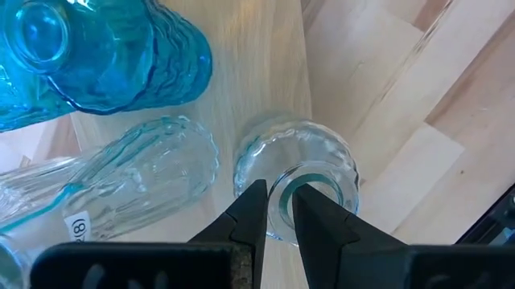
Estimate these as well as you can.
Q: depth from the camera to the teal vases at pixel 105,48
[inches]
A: 4.0
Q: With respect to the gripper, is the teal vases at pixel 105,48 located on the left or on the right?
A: left
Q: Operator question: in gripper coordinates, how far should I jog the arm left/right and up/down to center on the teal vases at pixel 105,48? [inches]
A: 2.8 to the left, then 2.2 up
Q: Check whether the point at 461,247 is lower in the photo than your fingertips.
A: yes
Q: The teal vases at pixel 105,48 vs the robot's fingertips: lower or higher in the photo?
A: higher
